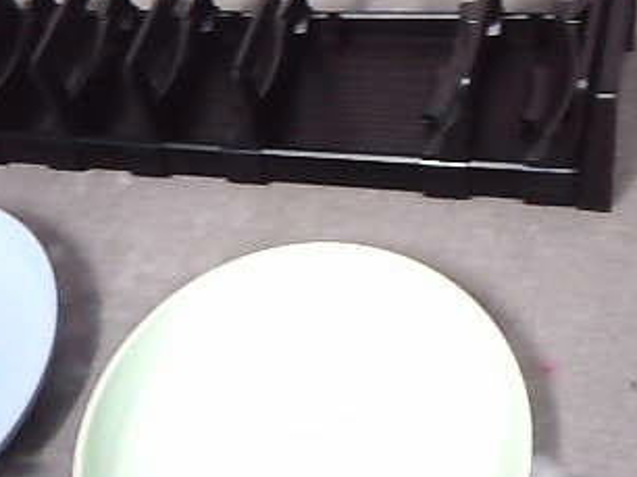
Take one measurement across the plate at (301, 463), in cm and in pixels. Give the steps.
Real size: about 20.2 cm
Edge pixels: (75, 463), (527, 463)
Apparent size = 527 - 75 = 452 px
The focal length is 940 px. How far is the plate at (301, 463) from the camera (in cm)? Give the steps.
Distance = focal length * real size / apparent size = 940 * 20.2 / 452 = 42.0 cm
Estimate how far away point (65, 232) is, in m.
0.525
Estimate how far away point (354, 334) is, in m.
0.447
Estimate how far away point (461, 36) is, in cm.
50.3
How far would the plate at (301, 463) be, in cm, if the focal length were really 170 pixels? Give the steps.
Distance = focal length * real size / apparent size = 170 * 20.2 / 452 = 7.6 cm
